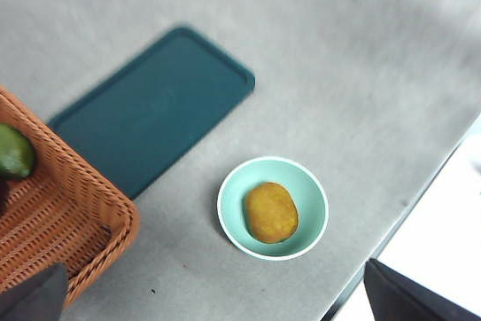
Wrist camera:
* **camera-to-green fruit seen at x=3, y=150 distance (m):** 0.452
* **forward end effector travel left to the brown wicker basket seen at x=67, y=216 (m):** 0.320
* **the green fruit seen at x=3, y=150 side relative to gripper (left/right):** left
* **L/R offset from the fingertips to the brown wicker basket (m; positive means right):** -0.176
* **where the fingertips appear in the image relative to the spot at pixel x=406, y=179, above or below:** below
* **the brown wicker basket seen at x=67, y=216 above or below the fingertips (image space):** above
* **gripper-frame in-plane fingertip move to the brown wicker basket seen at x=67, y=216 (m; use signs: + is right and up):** -0.176, -0.140
